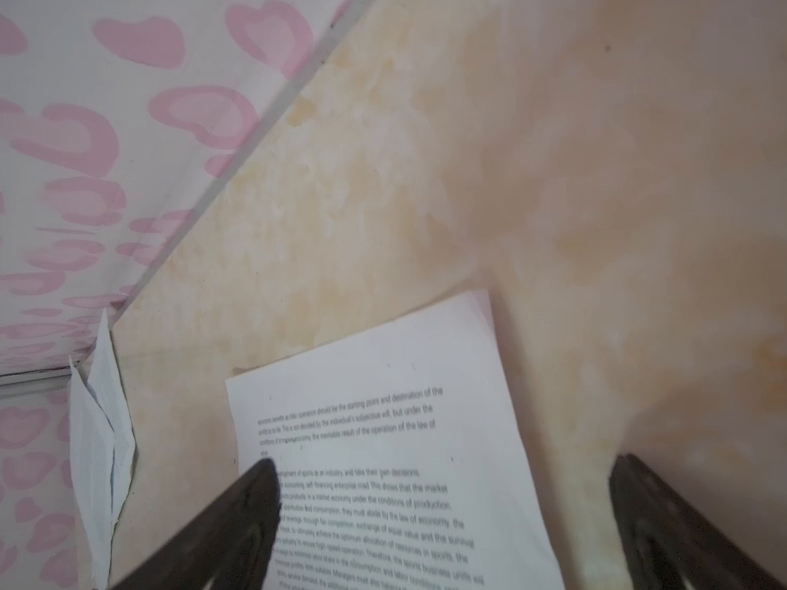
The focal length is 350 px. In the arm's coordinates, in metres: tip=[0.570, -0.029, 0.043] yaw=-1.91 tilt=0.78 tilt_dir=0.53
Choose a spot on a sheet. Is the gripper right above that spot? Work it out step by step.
Sheet: at (380, 417)
Where the gripper would land: (500, 433)
Gap right in the image ≈ -0.059 m
Gap up in the image ≈ -0.007 m (measured in the arm's xy plane; from this camera angle, the point appears above the landing spot)
Image right, in the arm's axes = (cos(yaw), sin(yaw)) = (cos(-1.91), sin(-1.91)) = (-0.333, -0.943)
Image up, in the arm's axes = (-sin(yaw), cos(yaw)) = (0.943, -0.333)
Move = gap right × image right + gap up × image up = -0.059 × (-0.333, -0.943) + (-0.007) × (0.943, -0.333) = (0.013, 0.058) m
Target = tip + move = (0.570, -0.029) + (0.013, 0.058) = (0.583, 0.029) m
Distance to move = √(0.013² + 0.058²) = 0.059 m
Lined up (within 0.02 m)? 0.059 ≥ 0.02, so no
